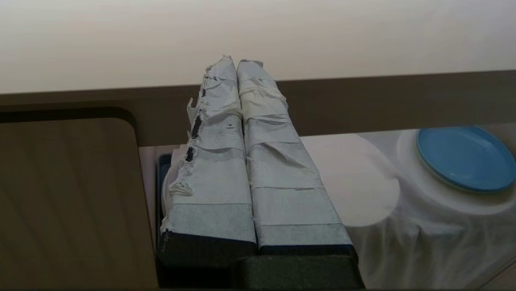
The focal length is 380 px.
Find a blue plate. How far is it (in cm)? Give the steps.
Location: (465, 155)
Endpoints: (425, 162), (513, 157)
Apparent span = sqrt((513 - 425)**2 + (162 - 157)**2) = 88 px
Actual span ~ 19.1 cm
Depth = focal length * actual span / apparent span = 380 * 19.1 / 88 = 82.5 cm
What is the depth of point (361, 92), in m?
0.408
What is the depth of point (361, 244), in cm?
72.8
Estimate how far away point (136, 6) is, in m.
0.486
